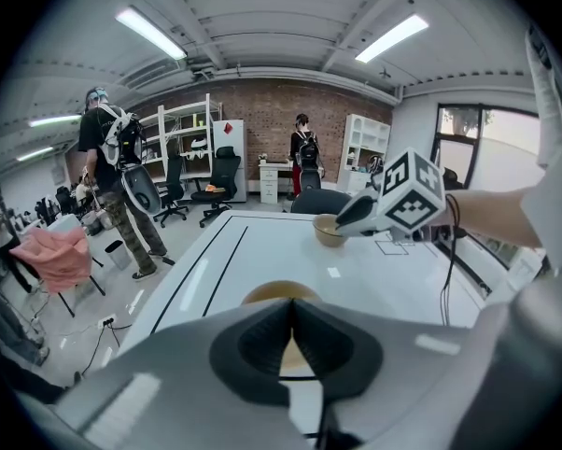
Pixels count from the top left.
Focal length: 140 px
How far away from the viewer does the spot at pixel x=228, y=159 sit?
2084 millimetres
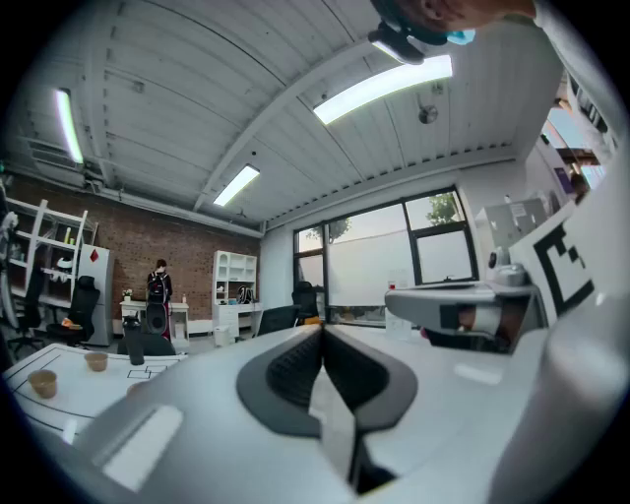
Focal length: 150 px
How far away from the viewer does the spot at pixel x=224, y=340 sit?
2138 millimetres
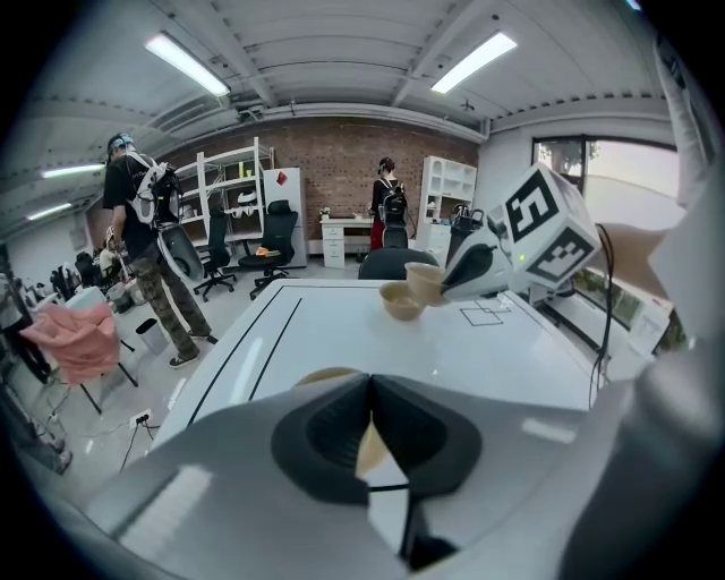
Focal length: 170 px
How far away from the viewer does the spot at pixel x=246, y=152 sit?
1718 millimetres
